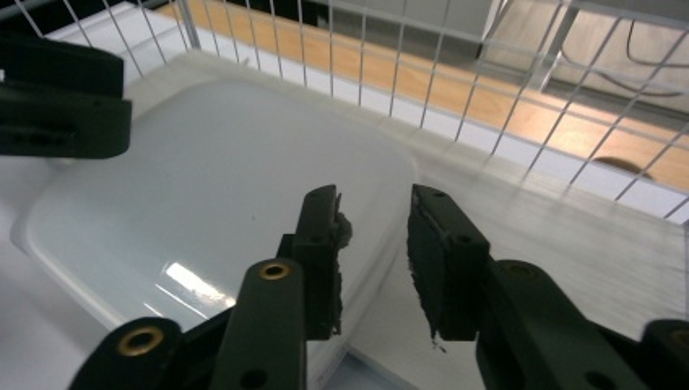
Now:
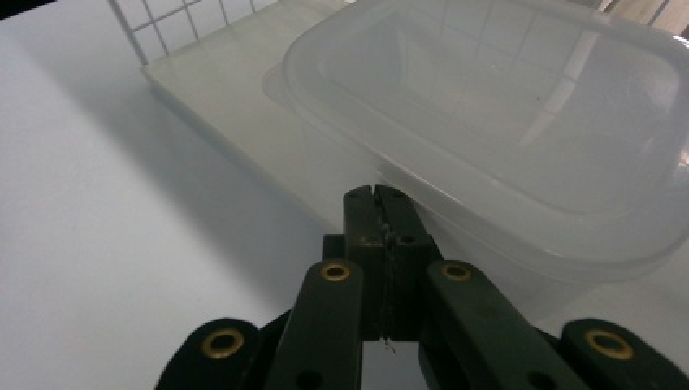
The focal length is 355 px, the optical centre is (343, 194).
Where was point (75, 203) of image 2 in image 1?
out of view
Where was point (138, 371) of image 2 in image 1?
out of view
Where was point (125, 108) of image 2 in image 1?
[20, 181]
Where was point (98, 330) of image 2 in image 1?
out of view
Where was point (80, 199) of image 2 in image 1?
out of view
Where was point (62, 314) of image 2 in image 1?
out of view
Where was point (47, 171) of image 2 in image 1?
out of view
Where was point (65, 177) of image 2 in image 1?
out of view
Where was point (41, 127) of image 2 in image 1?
out of view
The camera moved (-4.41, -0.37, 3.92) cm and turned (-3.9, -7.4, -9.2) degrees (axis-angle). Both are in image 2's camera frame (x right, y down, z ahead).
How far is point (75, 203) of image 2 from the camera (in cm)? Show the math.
Match in image 1: out of view, so can't triangulate
Depth by eye ≈ 18.4 cm
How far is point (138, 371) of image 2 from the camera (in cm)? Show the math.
Match in image 1: out of view, so can't triangulate
Depth by eye ≈ 13.7 cm
